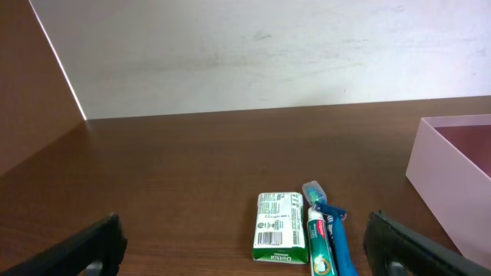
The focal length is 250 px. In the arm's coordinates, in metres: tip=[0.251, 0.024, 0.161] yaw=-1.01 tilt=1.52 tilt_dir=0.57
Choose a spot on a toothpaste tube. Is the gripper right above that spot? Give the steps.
Toothpaste tube: at (317, 249)
Spot straight below the gripper: below the image
Offset right in the image ≈ 0.058 m
Offset up in the image ≈ 0.100 m
Image right, in the arm's axes = (cos(yaw), sin(yaw)) = (cos(-1.01), sin(-1.01)) = (0.532, -0.847)
Image up, in the arm's axes = (-sin(yaw), cos(yaw)) = (0.847, 0.532)
Move = offset right * image right + offset up * image up = 0.058 * (0.532, -0.847) + 0.100 * (0.847, 0.532) = (0.116, 0.004) m
Target = tip + move = (0.251, 0.024) + (0.116, 0.004) = (0.367, 0.028) m
Length of the move = sqrt(0.116^2 + 0.004^2) = 0.116 m
Lined up (within 0.02 m)? 0.116 >= 0.02, so no
